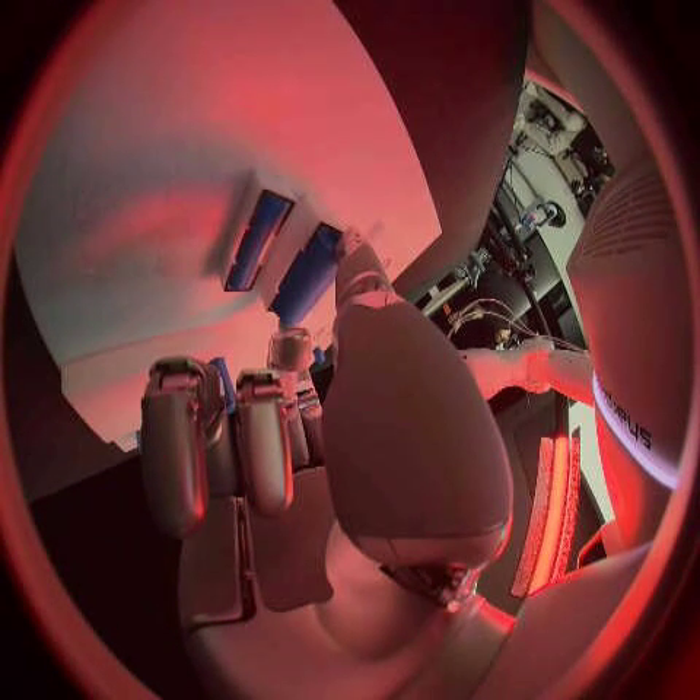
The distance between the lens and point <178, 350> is 11.9 cm.
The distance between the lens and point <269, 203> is 7.5 cm.
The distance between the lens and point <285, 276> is 11.5 cm.
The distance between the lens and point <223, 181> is 6.3 cm.
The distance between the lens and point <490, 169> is 17.3 cm.
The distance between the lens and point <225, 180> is 6.2 cm.
